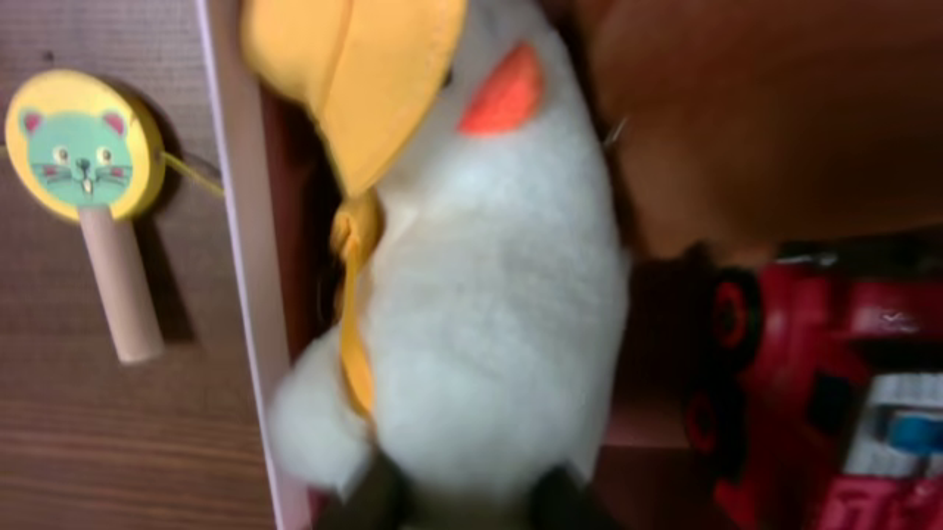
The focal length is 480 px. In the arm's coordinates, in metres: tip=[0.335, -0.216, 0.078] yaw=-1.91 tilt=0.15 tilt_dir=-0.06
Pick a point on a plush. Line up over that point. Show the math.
Plush: pixel (495, 395)
Where the gripper would land: (468, 435)
Gap right in the image ≈ 0.004 m
Gap up in the image ≈ 0.017 m
Image right, in the arm's axes = (cos(yaw), sin(yaw)) = (cos(-1.91), sin(-1.91)) = (-0.333, -0.943)
Image up, in the arm's axes = (-sin(yaw), cos(yaw)) = (0.943, -0.333)
Move = gap right * image right + gap up * image up = 0.004 * (-0.333, -0.943) + 0.017 * (0.943, -0.333) = (0.015, -0.009) m
New position = tip + move = (0.335, -0.216) + (0.015, -0.009) = (0.350, -0.225) m
Distance to move = sqrt(0.015^2 + (-0.009)^2) = 0.017 m
Lined up before moving (within 0.02 m)? 0.017 < 0.02, so yes
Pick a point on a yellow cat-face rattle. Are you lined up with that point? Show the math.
Yellow cat-face rattle: pixel (83, 134)
Where the gripper would land: (468, 435)
Gap right in the image ≈ -0.132 m
Gap up in the image ≈ 0.053 m
Image right, in the arm's axes = (cos(yaw), sin(yaw)) = (cos(-1.91), sin(-1.91)) = (-0.333, -0.943)
Image up, in the arm's axes = (-sin(yaw), cos(yaw)) = (0.943, -0.333)
Move = gap right * image right + gap up * image up = -0.132 * (-0.333, -0.943) + 0.053 * (0.943, -0.333) = (0.094, 0.107) m
New position = tip + move = (0.335, -0.216) + (0.094, 0.107) = (0.429, -0.109) m
Distance to move = sqrt(0.094^2 + 0.107^2) = 0.142 m
Lined up (within 0.02 m)? 0.142 >= 0.02, so no
